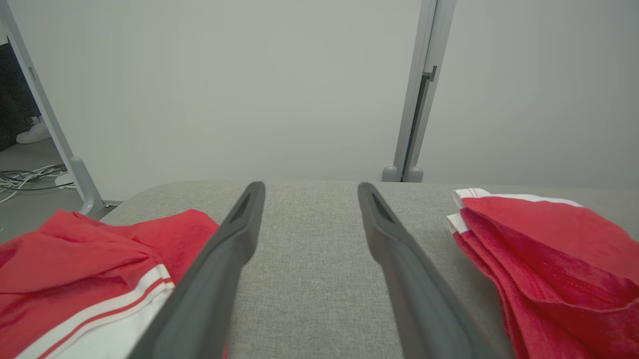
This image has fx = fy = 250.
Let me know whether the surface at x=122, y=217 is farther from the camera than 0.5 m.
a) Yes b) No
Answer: b) No
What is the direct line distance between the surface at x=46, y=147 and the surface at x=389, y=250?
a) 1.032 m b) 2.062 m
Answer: b) 2.062 m
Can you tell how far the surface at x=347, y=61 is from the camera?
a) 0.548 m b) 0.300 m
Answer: a) 0.548 m
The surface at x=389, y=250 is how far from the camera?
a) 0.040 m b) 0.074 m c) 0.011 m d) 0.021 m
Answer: b) 0.074 m
